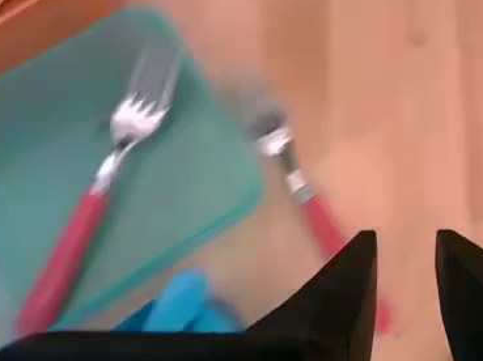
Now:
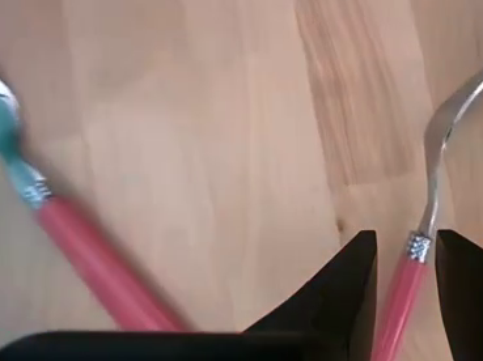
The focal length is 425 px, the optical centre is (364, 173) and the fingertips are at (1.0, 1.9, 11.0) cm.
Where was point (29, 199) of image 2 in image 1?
[298, 195]
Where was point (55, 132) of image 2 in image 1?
[314, 156]
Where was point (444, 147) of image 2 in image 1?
out of view
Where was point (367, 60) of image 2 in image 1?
out of view
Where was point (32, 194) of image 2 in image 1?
[301, 193]
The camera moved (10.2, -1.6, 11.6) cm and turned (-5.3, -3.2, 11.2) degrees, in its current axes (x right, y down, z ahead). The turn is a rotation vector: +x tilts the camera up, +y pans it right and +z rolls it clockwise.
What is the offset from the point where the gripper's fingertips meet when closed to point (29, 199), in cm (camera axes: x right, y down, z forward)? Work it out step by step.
Same point in image 1: (298, 195)
Lens distortion: small
Without the rotation = (298, 195) rotated by (5.3, 3.2, -11.2) degrees = (324, 166)
Shift in x = 324 - 29 = 295 px
Pixels from centre = 324 - 364 = -40 px
Depth = (focal length × move right - pixels from centre × move ahead) / shift = (425 × 10.2 - (-40) × 11.6) / 295 = (4335 - (-464)) / 295 = 4799 / 295 = 16.3 cm
Right of the camera ≈ -13.0 cm
Down from the camera ≈ 1.0 cm
From the fingertips = (right, down, depth) - fingertips = (-13.0, 1.0, 16.3) - (1.0, 1.9, 11.0) = (-14.0, -0.9, 5.3) cm
Between the fingers? no
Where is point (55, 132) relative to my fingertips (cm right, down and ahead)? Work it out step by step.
Same point in image 1: (314, 156)
Lens distortion: small
Without the rotation = (314, 156) rotated by (5.3, 3.2, -11.2) degrees = (331, 125)
Shift in x = 331 - 55 = 276 px
Pixels from centre = 331 - 364 = -33 px
Depth = (focal length × move right - pixels from centre × move ahead) / shift = (425 × 10.2 - (-33) × 11.6) / 276 = (4335 - (-382.8)) / 276 = 4717.8 / 276 = 17.1 cm
Right of the camera ≈ -12.6 cm
Down from the camera ≈ -1.6 cm
From the fingertips = (right, down, depth) - fingertips = (-12.6, -1.6, 17.1) - (1.0, 1.9, 11.0) = (-13.6, -3.5, 6.1) cm
Between the fingers? no
